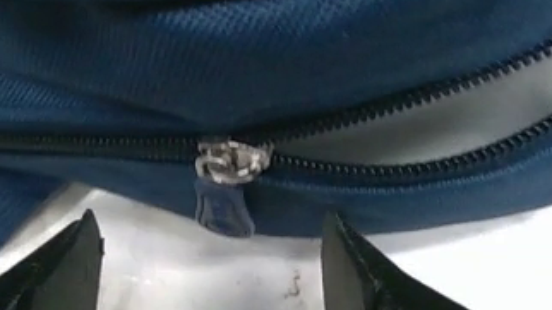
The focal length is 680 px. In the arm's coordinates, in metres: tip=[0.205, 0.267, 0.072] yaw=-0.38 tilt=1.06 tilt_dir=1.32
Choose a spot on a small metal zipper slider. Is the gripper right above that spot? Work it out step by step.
Small metal zipper slider: pixel (227, 165)
Where the gripper would land: (259, 248)
Error right in the picture: about 0.008 m, after correcting for the viewing angle (in raw pixels, the point is left of the landing spot)
Error up in the picture: about 0.014 m
Picture right, in the arm's axes = (cos(yaw), sin(yaw)) = (cos(-0.38), sin(-0.38)) = (0.929, -0.371)
Picture up, in the arm's axes = (-sin(yaw), cos(yaw)) = (0.371, 0.929)
Move = error right * picture right + error up * picture up = 0.008 * (0.929, -0.371) + 0.014 * (0.371, 0.929) = (0.013, 0.010) m
Goal = tip + move = (0.205, 0.267) + (0.013, 0.010) = (0.218, 0.277) m
Distance to move = sqrt(0.013^2 + 0.010^2) = 0.016 m
Lined up (within 0.02 m)? 0.016 < 0.02, so yes
